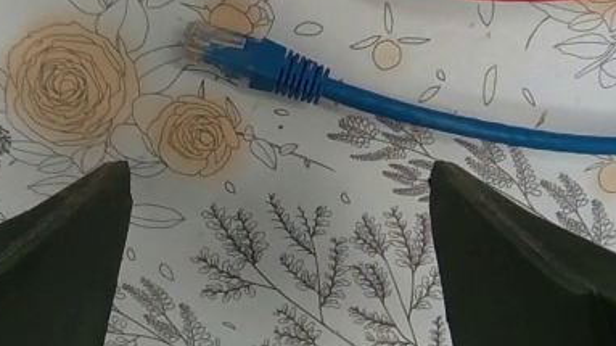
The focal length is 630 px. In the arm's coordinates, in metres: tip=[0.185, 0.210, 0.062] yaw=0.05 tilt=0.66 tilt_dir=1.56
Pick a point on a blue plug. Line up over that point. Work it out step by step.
Blue plug: pixel (246, 60)
Spot straight below the gripper: (274, 122)
Offset right in the image ≈ -0.008 m
Offset up in the image ≈ 0.021 m
Image right, in the arm's axes = (cos(yaw), sin(yaw)) = (cos(0.05), sin(0.05)) = (0.999, 0.050)
Image up, in the arm's axes = (-sin(yaw), cos(yaw)) = (-0.050, 0.999)
Move = offset right × image right + offset up × image up = -0.008 × (0.999, 0.050) + 0.021 × (-0.050, 0.999) = (-0.009, 0.021) m
Target = tip + move = (0.185, 0.210) + (-0.009, 0.021) = (0.176, 0.231) m
Length of the move = √((-0.009)² + 0.021²) = 0.023 m
Lined up before moving (within 0.02 m)? 0.023 ≥ 0.02, so no
